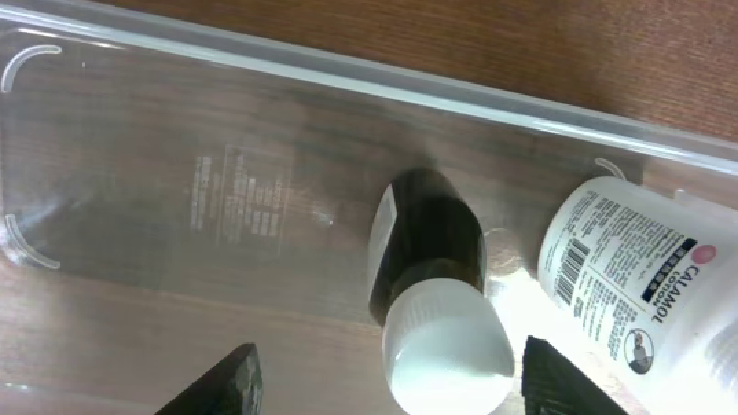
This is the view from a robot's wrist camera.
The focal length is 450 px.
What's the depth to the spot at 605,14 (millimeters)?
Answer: 187
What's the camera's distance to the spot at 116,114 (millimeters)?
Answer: 194
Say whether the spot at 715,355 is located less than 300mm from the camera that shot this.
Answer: Yes
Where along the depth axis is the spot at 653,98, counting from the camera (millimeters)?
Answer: 198
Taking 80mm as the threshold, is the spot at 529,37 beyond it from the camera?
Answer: Yes
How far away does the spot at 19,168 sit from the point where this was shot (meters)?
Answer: 0.200
